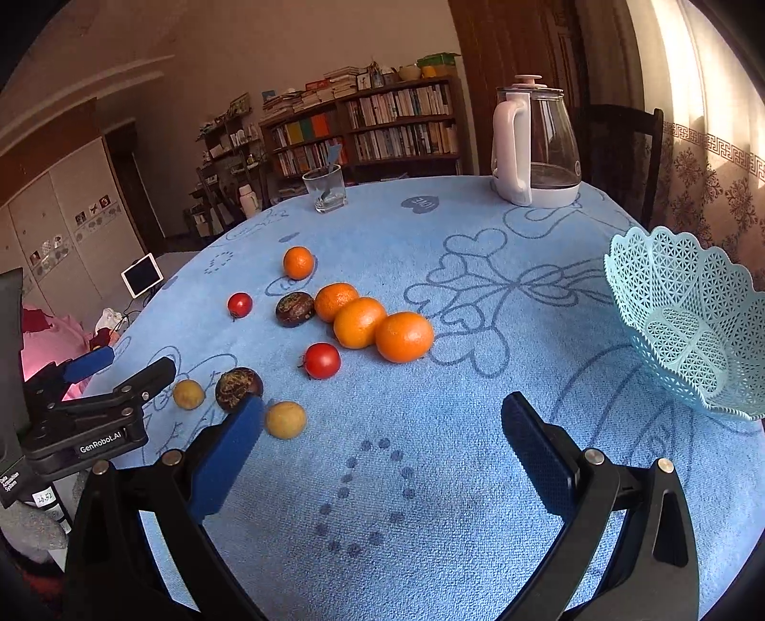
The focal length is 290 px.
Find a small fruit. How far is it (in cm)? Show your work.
Position in the image: (357, 322)
Opposite edges: (346, 347), (369, 297)
Span in the image = √((369 - 346)² + (347 - 297)²) = 55 px
True span ≈ 4.3 cm
Distance = focal length · true span / span in the image = 290 · 4.3 / 55 = 22.7 cm
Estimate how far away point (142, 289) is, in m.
1.232
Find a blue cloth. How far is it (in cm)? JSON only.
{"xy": [402, 505], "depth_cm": 13.2}
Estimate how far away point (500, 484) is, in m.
0.129
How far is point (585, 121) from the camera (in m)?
0.859
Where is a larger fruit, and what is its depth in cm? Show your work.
Position in the image: (405, 335)
Opposite edges: (377, 347), (431, 325)
Span in the image = √((431 - 377)² + (347 - 325)²) = 58 px
True span ≈ 4.1 cm
Distance = focal length · true span / span in the image = 290 · 4.1 / 58 = 20.5 cm
